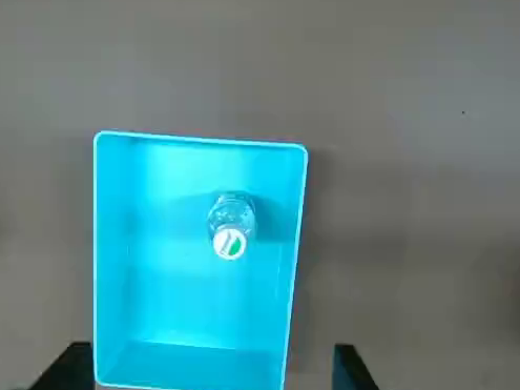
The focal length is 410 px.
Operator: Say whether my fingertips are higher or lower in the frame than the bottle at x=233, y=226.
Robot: The fingertips are lower in the frame.
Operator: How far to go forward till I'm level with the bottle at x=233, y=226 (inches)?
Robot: It's 10.5 in.
